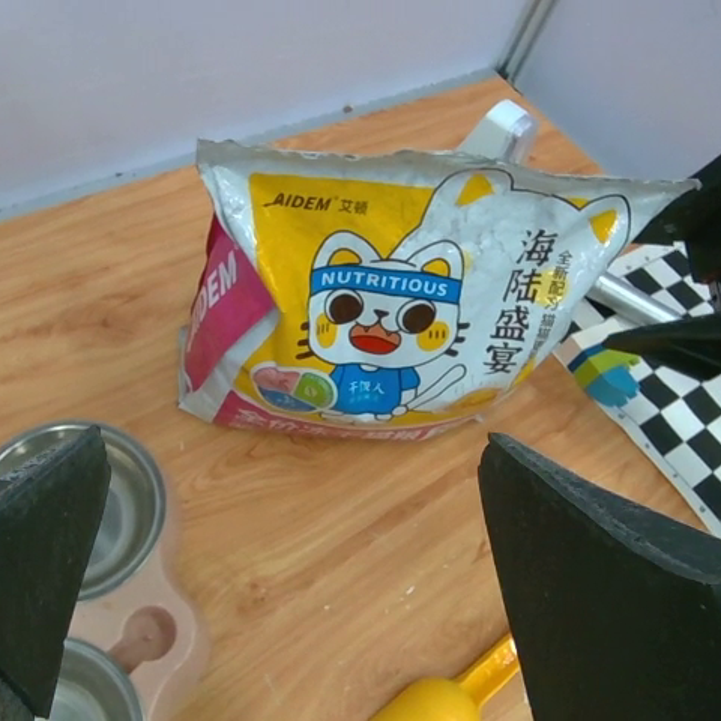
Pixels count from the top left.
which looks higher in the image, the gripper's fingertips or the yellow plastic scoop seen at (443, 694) The gripper's fingertips.
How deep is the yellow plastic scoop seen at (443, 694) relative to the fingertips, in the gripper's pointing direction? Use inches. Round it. 1 in.
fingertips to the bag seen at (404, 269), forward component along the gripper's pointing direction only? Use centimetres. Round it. 22 cm.
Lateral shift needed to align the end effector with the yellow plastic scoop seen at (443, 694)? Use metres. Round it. Right by 0.10 m.
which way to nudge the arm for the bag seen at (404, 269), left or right Right.
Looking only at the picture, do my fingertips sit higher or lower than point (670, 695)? Higher.
